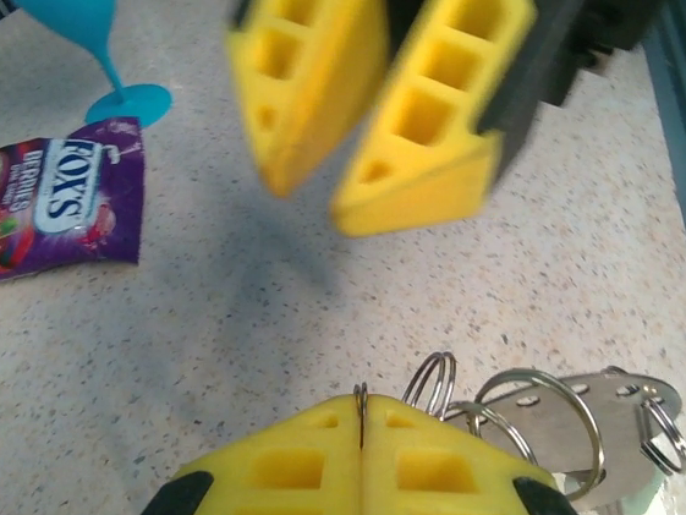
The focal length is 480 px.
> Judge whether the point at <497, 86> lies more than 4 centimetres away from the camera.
yep
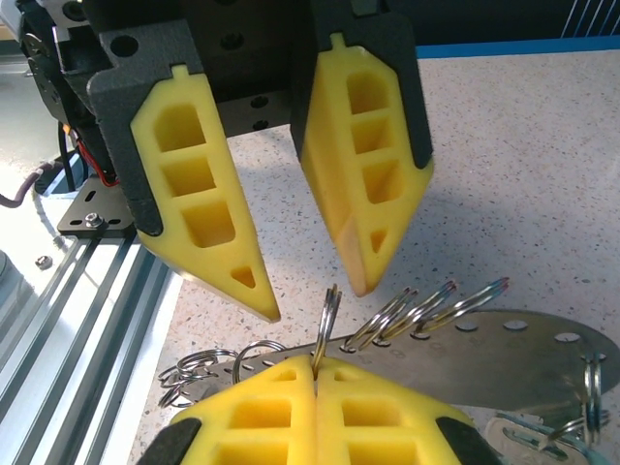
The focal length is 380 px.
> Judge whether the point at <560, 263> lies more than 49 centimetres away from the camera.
nope
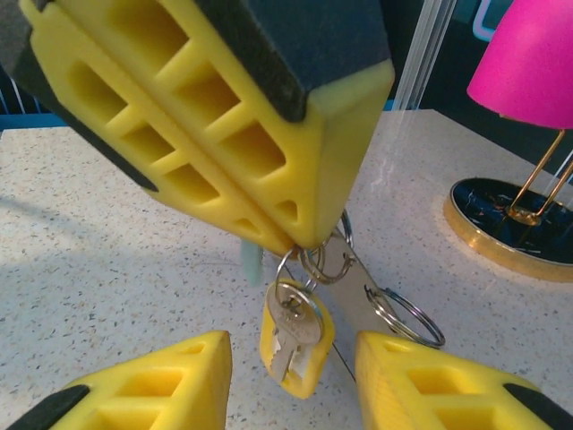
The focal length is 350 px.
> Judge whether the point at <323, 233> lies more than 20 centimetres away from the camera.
nope
